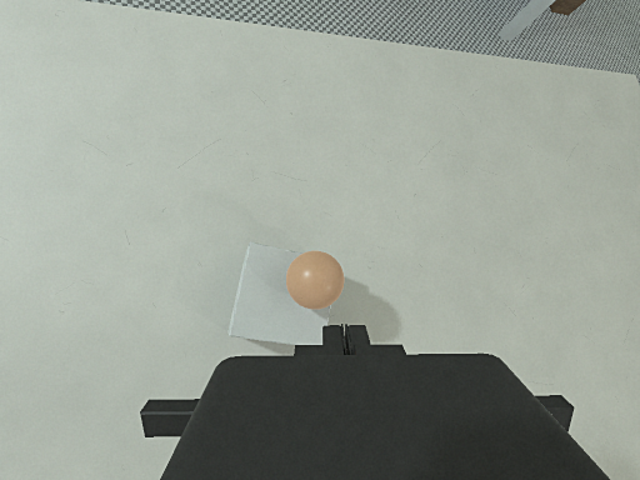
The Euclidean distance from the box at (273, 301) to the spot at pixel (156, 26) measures 0.271 m.
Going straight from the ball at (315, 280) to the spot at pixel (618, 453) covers 0.421 m.
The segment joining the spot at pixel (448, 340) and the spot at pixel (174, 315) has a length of 0.251 m.
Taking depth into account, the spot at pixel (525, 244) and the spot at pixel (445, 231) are 0.113 m apart.
